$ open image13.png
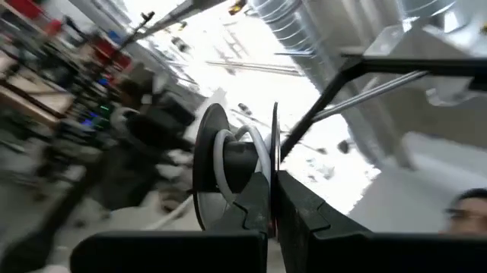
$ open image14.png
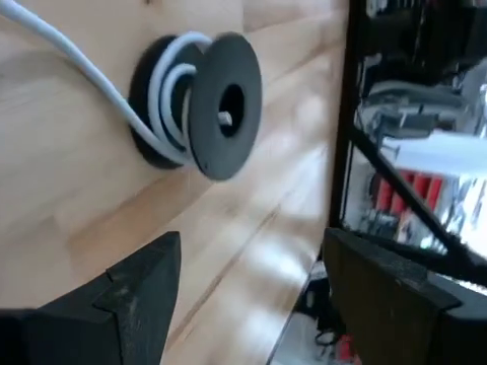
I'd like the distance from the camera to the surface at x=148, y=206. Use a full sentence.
In this image, the depth of the surface at x=148, y=206 is roughly 17 cm.
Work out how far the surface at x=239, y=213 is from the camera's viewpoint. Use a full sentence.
The surface at x=239, y=213 has a depth from the camera of 28 cm.
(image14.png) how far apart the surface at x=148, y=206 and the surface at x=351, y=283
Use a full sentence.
The 3D distance between the surface at x=148, y=206 and the surface at x=351, y=283 comes to 12 cm.
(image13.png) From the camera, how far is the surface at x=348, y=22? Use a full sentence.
Measured from the camera, the surface at x=348, y=22 is 252 cm away.
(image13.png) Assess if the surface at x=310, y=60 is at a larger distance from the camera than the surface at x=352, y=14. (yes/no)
yes
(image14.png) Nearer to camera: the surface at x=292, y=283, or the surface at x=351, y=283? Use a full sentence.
Between the surface at x=292, y=283 and the surface at x=351, y=283, the one that comes first in depth is the surface at x=351, y=283.
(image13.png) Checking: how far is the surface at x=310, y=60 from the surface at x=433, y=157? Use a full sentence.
The surface at x=310, y=60 and the surface at x=433, y=157 are 193 cm apart.
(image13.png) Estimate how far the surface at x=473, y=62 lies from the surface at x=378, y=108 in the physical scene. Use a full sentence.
A straight line from the surface at x=378, y=108 to the surface at x=473, y=62 would be 242 cm long.
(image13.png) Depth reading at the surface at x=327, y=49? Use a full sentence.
The surface at x=327, y=49 lies at roughly 286 cm from the camera.
